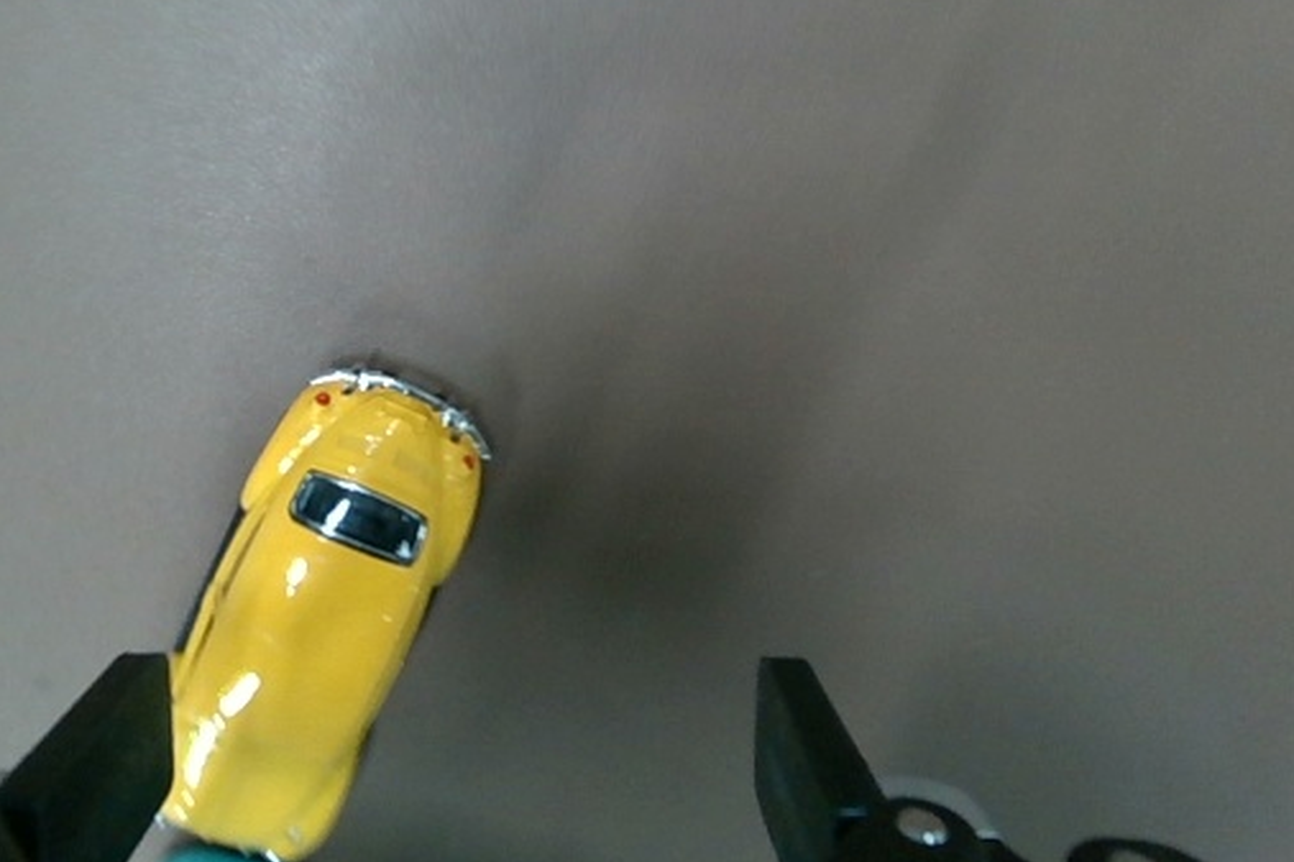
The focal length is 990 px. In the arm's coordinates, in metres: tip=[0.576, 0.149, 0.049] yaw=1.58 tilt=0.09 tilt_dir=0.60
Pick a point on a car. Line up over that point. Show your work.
Car: at (326, 607)
Spot straight below the gripper: (470, 544)
Error right in the picture ≈ -0.026 m
Error up in the picture ≈ 0.003 m
Picture right, in the arm's axes = (cos(yaw), sin(yaw)) = (cos(1.58), sin(1.58)) = (-0.009, 1.000)
Picture up, in the arm's axes = (-sin(yaw), cos(yaw)) = (-1.000, -0.009)
Move = error right * picture right + error up * picture up = -0.026 * (-0.009, 1.000) + 0.003 * (-1.000, -0.009) = (-0.003, -0.026) m
Target = tip + move = (0.576, 0.149) + (-0.003, -0.026) = (0.573, 0.123) m
Length of the move = sqrt((-0.003)^2 + (-0.026)^2) = 0.026 m
Lined up before the move (within 0.02 m)? 0.026 >= 0.02, so no
